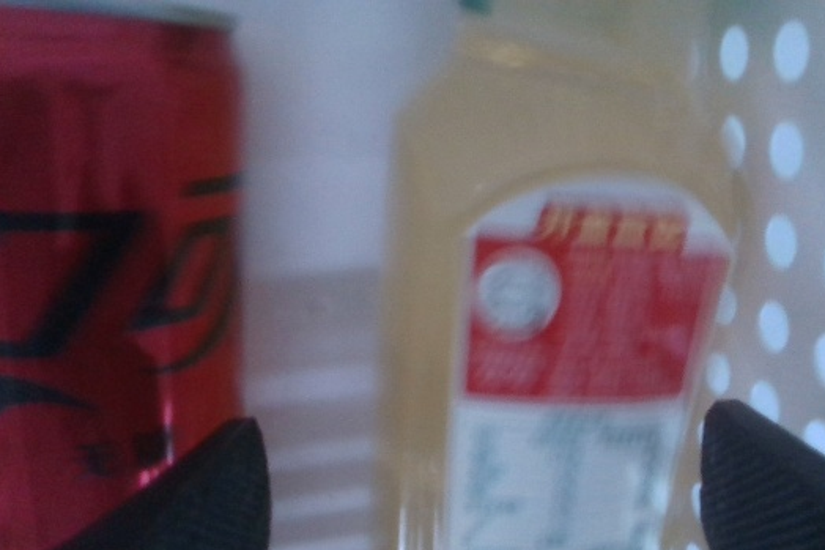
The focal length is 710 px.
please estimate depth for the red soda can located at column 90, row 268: 6.2 in
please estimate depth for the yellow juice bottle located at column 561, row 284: 5.9 in
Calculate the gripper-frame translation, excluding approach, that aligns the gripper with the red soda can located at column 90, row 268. 3.4 in to the left, 0.7 in up
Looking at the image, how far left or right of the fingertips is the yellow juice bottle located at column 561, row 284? 0.6 in to the right
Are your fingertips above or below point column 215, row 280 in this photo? below
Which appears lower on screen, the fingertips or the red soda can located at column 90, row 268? the fingertips
